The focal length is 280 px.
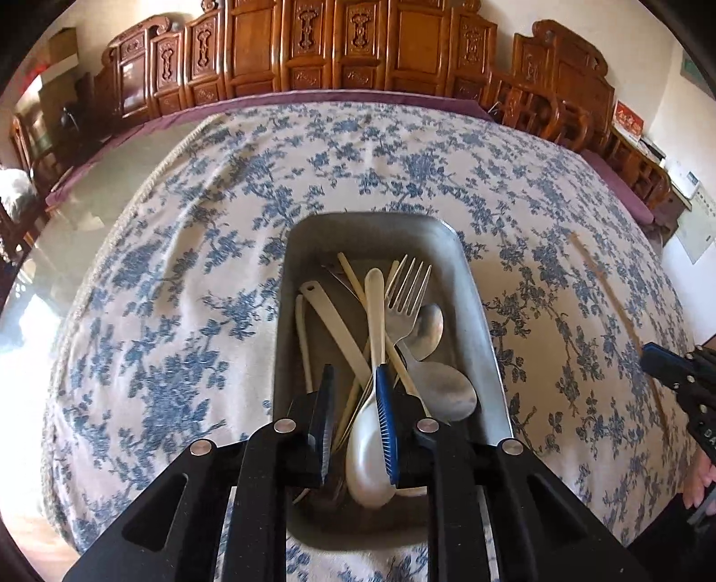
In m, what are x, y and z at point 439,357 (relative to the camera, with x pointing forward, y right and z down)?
(0.195, 0.060, 0.049)

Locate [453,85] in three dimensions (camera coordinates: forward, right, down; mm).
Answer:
(921, 420, -912)

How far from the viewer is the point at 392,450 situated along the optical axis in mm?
70

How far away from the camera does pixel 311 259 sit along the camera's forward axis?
0.216 metres

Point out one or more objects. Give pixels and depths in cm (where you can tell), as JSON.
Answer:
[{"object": "white spoon", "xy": [373, 403]}, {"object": "floral worktop", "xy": [186, 313], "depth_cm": 20.6}]

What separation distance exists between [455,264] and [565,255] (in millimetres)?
205

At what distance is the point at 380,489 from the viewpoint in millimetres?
112

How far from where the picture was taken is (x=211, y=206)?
0.286 meters

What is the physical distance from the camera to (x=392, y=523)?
0.127 m

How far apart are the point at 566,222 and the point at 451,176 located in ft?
0.620

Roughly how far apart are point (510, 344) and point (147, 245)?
0.387 metres

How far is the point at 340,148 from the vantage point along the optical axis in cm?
36.8

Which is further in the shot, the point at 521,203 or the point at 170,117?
the point at 170,117

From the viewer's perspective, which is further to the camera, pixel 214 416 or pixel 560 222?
pixel 560 222

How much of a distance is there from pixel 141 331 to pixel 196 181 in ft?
0.766

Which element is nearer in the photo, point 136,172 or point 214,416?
point 214,416

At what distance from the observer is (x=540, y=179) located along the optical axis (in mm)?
380

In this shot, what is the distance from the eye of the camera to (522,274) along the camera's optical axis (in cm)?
24.7
